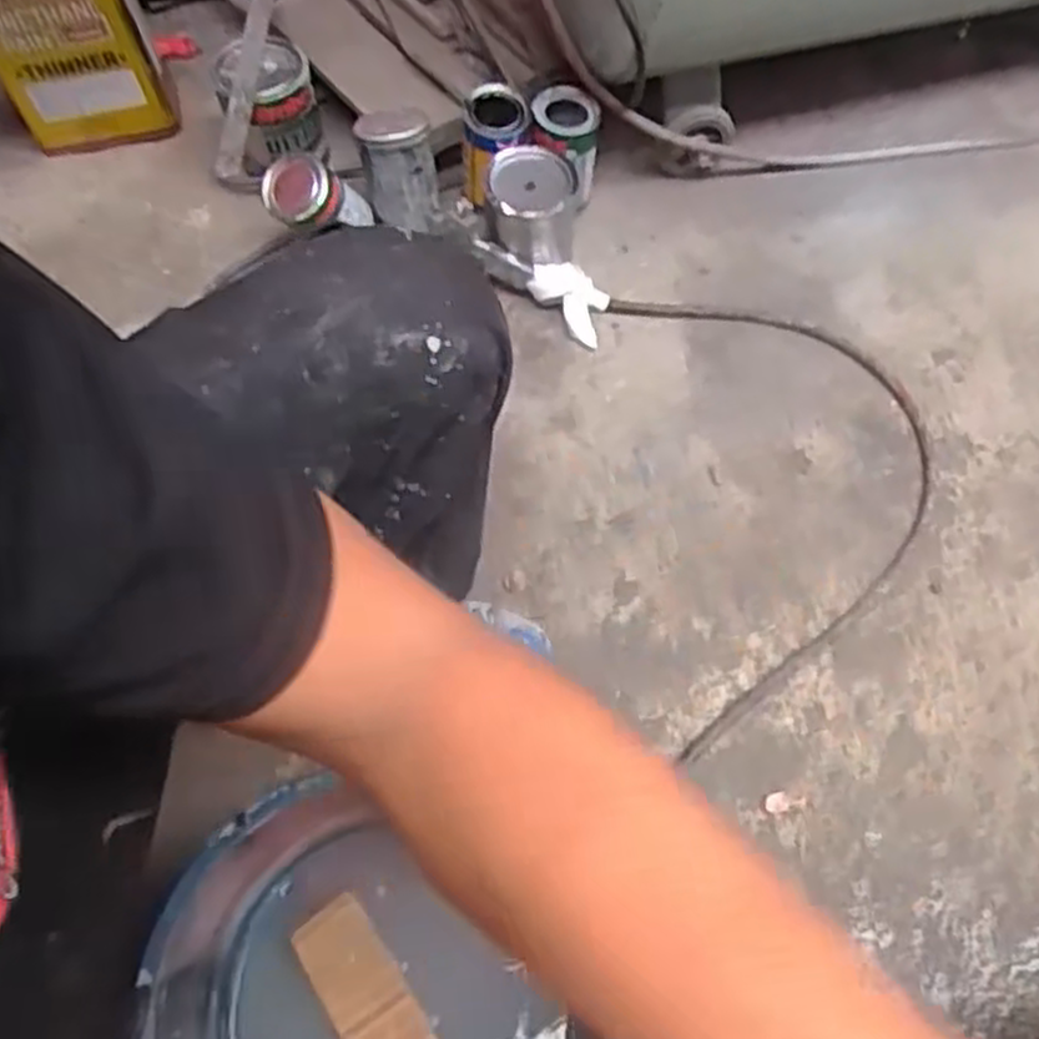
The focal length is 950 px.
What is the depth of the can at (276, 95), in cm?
104.1
